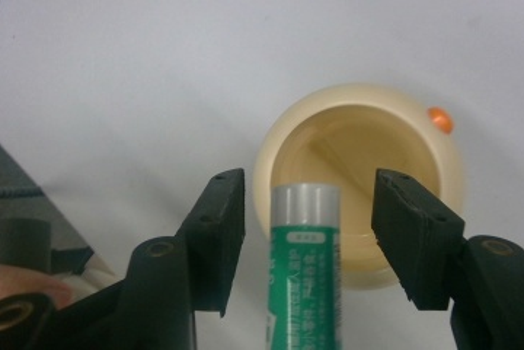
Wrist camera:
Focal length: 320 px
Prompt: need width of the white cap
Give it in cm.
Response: about 1.1 cm

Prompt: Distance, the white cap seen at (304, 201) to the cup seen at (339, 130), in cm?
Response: about 16.4 cm

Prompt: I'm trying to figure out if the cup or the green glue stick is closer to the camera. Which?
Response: the green glue stick

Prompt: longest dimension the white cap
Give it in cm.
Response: about 2.0 cm

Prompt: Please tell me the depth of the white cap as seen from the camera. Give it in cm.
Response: about 8.9 cm

